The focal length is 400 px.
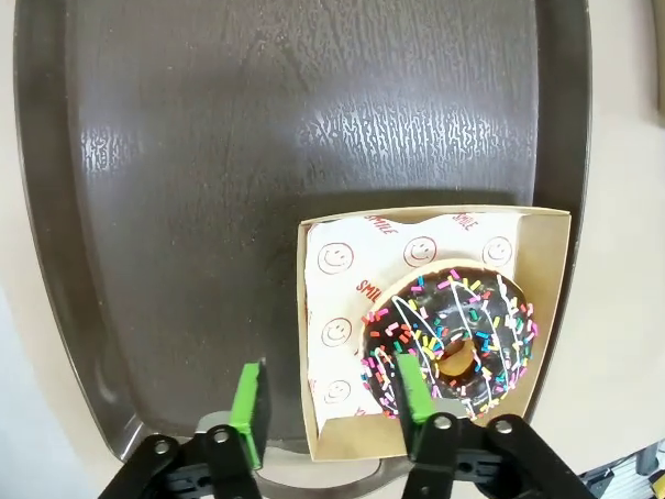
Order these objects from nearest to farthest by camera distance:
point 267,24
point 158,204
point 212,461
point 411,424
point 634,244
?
point 212,461 < point 411,424 < point 267,24 < point 158,204 < point 634,244

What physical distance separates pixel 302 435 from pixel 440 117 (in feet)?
0.702

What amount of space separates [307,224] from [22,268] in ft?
0.622

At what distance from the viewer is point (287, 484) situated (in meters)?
0.236

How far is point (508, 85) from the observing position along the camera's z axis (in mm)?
179

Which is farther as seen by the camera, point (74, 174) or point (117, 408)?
point (117, 408)

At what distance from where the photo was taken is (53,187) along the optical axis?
0.174m

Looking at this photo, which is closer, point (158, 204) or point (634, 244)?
point (158, 204)

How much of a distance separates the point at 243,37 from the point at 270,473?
26.3 cm

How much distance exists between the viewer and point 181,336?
0.217 m

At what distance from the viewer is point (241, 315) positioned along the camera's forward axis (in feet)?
0.702

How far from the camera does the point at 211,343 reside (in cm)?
21.9

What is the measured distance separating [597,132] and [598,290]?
10.6 centimetres

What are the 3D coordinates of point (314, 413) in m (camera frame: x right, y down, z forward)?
(-0.009, 0.090, 0.206)

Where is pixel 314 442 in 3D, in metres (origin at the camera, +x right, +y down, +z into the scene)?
(-0.010, 0.109, 0.206)

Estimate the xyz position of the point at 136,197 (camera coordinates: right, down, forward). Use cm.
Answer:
(-10.1, -2.7, 18.8)

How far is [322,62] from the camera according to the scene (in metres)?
0.172

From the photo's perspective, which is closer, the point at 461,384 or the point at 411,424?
the point at 411,424

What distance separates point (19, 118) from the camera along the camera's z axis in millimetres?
147

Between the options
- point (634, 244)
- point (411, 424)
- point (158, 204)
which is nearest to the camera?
point (411, 424)

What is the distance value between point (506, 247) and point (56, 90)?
25.3 cm

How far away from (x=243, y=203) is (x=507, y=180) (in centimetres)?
13.8

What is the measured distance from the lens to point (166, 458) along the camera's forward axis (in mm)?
87
